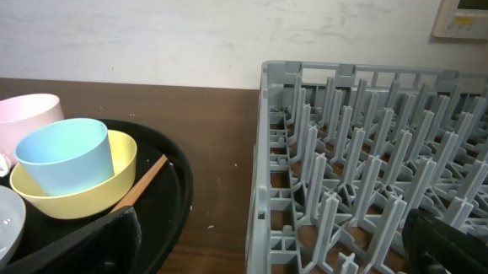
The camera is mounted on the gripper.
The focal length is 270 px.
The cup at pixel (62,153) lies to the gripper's left.
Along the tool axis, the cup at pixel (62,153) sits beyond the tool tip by 7.1 in.
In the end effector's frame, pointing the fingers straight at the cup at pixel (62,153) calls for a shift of 8.8 in left and 3.2 in down.
